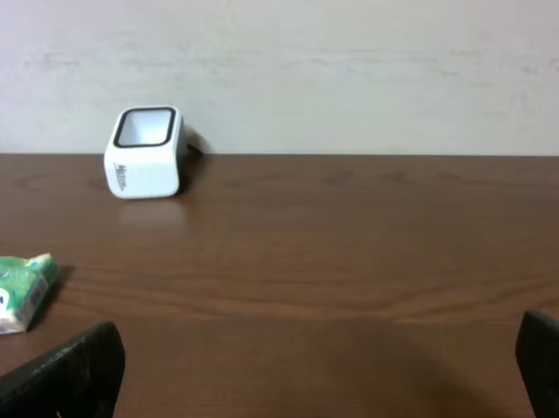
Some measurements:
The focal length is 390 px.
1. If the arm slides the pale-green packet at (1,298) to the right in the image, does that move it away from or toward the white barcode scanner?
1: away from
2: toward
2: toward
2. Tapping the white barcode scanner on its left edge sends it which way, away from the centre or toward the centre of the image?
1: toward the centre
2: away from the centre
1: toward the centre
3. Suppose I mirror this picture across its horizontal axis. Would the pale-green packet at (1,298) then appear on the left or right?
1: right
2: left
2: left
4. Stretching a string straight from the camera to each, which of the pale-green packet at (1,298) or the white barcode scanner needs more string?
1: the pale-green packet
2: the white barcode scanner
2: the white barcode scanner
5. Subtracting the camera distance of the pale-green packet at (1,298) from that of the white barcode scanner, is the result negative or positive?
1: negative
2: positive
2: positive
